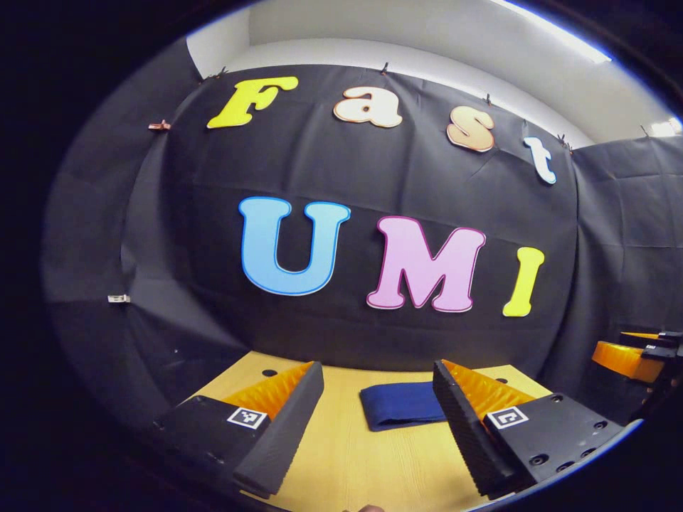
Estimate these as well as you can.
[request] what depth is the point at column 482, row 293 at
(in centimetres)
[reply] Roughly 74.7 cm from the viewpoint.
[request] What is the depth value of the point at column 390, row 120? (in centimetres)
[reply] 72.5 cm.
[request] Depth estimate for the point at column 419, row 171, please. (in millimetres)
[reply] Maybe 727 mm.
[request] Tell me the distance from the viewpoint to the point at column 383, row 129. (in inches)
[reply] The depth is 28.7 in.
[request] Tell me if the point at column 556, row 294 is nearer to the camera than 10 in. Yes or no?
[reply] No.
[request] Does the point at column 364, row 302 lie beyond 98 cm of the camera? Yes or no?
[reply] No.
